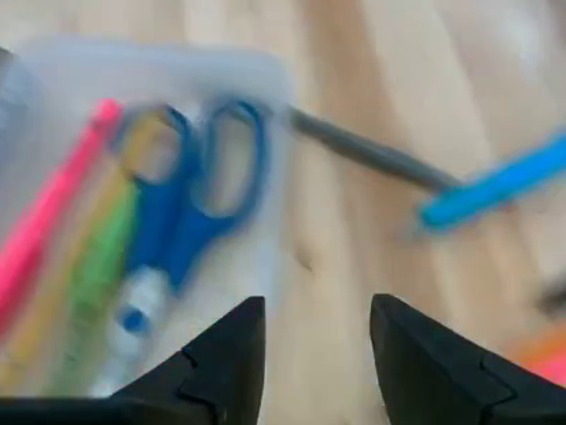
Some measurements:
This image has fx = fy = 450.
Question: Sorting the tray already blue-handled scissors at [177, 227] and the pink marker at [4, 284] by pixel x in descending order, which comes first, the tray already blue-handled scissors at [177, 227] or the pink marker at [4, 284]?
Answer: the tray already blue-handled scissors

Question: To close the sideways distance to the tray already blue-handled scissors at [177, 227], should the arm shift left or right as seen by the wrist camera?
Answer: left

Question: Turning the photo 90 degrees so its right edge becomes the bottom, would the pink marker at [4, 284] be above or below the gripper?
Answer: above

